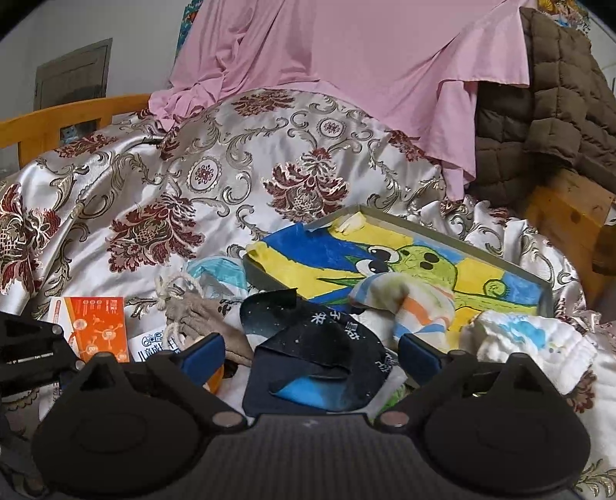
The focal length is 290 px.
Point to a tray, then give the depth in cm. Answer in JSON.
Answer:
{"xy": [513, 265], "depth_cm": 33.0}

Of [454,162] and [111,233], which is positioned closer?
[111,233]

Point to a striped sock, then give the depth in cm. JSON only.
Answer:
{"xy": [407, 308], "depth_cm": 22.4}

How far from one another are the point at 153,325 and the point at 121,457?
9.08 inches

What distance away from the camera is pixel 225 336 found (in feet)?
0.637

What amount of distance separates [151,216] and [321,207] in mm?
301

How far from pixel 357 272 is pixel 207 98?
76.5 cm

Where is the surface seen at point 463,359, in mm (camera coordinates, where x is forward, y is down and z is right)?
(82, 31, 50)

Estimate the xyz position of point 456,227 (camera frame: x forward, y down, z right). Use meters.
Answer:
(0.511, -0.079, 0.288)

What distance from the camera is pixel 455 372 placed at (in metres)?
0.074

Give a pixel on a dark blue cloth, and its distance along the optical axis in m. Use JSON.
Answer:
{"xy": [316, 347], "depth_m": 0.144}

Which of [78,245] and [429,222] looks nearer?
[78,245]

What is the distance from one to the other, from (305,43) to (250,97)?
0.360 metres

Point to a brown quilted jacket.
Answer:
(558, 115)

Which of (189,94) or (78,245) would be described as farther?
(189,94)

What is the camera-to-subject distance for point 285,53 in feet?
2.619

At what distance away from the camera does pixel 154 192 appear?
1.395ft

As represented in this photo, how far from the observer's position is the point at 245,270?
0.309 metres

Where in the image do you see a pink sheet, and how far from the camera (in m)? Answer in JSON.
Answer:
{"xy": [347, 76], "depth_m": 0.775}

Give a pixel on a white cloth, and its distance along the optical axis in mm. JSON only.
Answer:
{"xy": [531, 342], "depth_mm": 179}

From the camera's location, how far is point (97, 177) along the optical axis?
0.967ft

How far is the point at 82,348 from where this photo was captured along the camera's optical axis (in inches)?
6.00

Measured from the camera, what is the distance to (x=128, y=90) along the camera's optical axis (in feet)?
3.156
